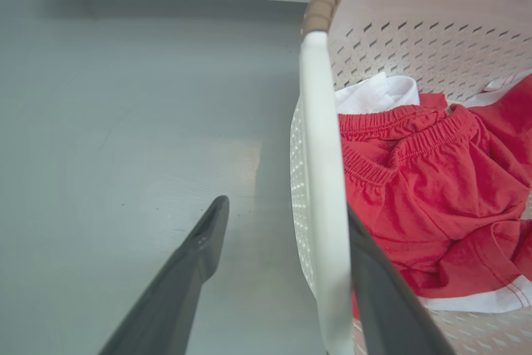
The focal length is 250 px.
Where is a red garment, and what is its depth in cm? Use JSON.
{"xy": [439, 165], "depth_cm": 19.5}
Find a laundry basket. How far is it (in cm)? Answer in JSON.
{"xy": [455, 44], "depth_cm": 17.8}
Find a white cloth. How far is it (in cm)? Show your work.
Position in the image: (381, 93)
Edge pixels: (373, 77), (379, 112)
Apparent size = sqrt((379 - 373)^2 + (112 - 77)^2) = 36 px
Real size ≈ 3.0 cm
Depth = focal length * real size / apparent size = 250 * 3.0 / 36 = 20.8 cm
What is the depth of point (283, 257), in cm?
24.5
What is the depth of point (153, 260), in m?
0.226
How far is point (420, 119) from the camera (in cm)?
19.9
